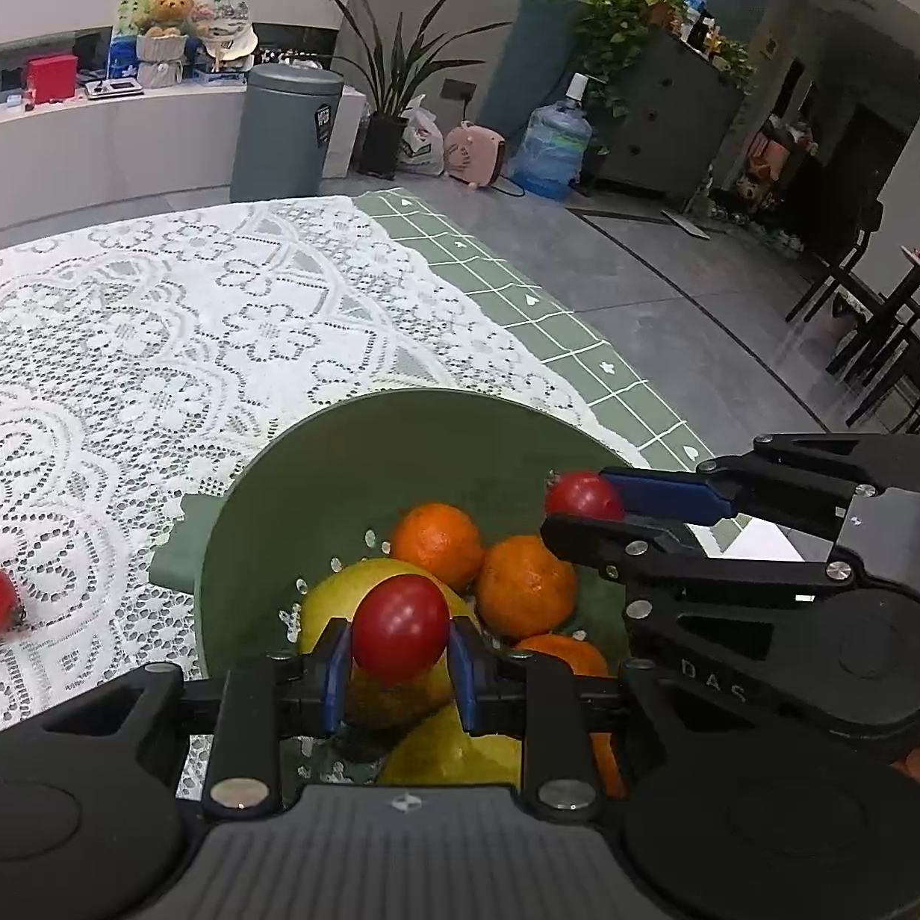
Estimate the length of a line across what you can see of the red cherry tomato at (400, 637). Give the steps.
Physical size ≈ 2.9 cm
Edges: (400, 575), (400, 682)
Apparent size = 682 − 575 = 107 px
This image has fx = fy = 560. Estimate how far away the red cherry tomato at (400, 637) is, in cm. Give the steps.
Depth = focal length × physical size ÷ apparent size = 560 × 2.9 ÷ 107 = 15.2 cm
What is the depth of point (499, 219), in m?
1.723
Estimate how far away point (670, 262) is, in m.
2.050
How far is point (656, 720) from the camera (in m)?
0.074
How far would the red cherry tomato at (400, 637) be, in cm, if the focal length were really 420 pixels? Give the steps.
Depth = focal length × physical size ÷ apparent size = 420 × 2.9 ÷ 107 = 11.4 cm
